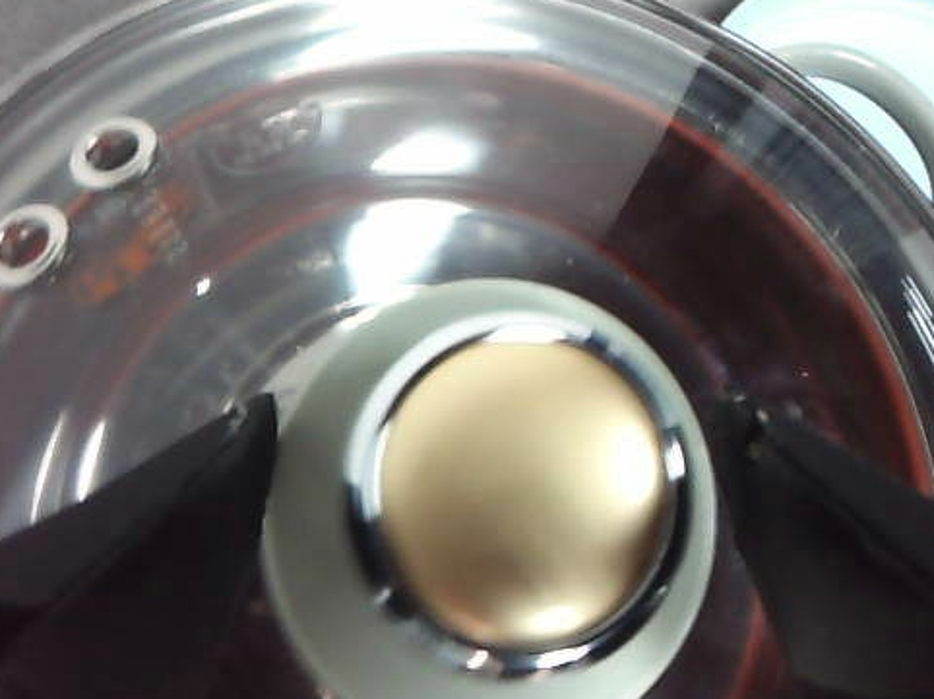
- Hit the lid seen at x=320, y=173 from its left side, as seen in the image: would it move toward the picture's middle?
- yes
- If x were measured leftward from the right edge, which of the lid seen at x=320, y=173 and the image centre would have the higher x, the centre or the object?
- the object
